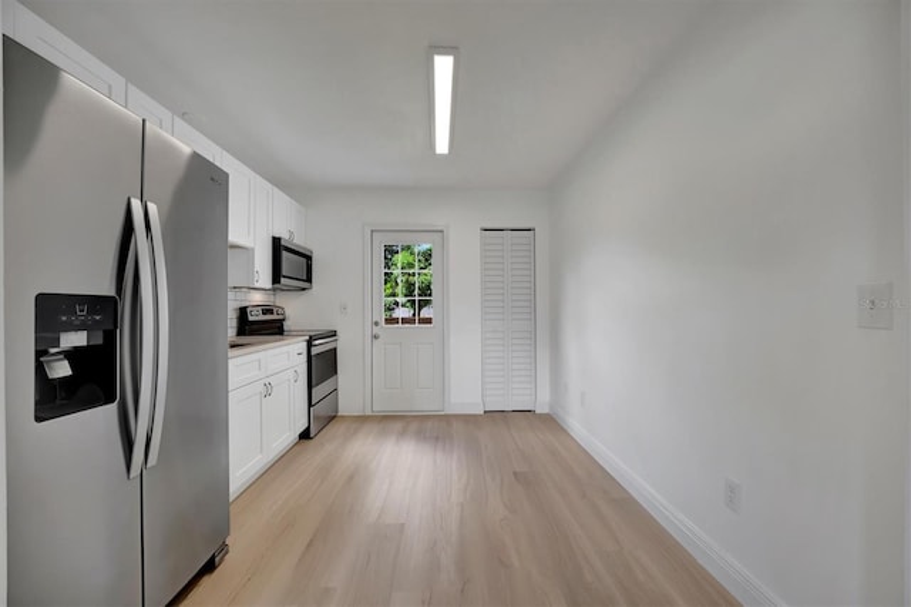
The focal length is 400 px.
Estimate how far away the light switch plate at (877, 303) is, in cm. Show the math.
Opposite edges: (875, 284), (875, 329)
True span ≈ 12.6 cm
Span in the image = 329 - 284 = 45 px
Depth = focal length · true span / span in the image = 400 · 12.6 / 45 = 112.0 cm
